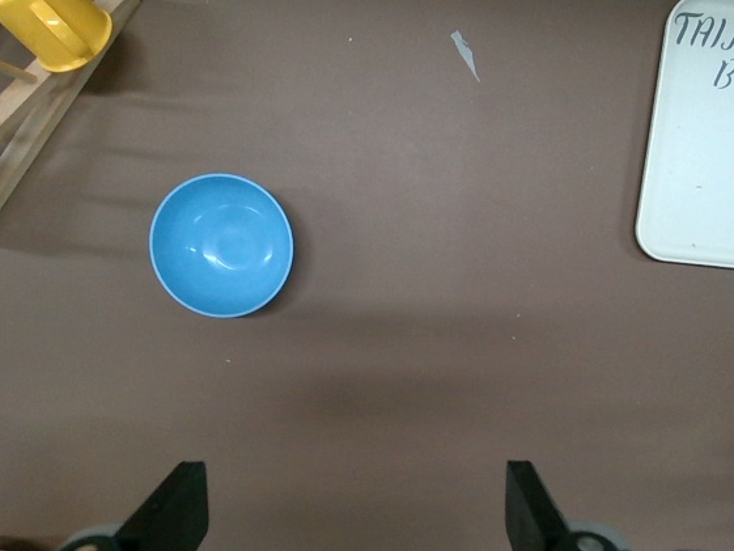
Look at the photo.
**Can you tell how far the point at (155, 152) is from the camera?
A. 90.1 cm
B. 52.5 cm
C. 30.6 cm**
B

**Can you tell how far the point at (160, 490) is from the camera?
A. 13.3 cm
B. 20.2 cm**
A

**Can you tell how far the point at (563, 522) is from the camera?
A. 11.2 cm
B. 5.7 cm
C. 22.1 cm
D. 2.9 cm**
A

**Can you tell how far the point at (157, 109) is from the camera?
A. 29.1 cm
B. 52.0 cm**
B

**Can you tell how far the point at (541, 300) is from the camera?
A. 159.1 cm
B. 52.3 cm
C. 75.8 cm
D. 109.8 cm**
B

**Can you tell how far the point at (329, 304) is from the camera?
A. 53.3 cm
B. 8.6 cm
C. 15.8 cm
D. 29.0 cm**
A

